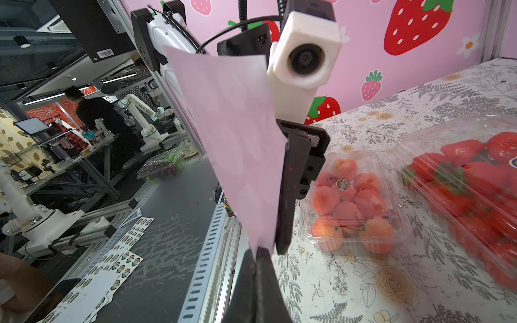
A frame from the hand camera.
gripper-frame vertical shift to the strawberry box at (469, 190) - 4 cm down
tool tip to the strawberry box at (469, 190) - 29 cm
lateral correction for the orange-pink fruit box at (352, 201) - right
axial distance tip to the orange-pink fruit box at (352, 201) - 17 cm
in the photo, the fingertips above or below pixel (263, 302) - above
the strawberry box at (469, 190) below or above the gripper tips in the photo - above
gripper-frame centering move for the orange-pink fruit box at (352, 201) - 15 cm to the right and 10 cm down
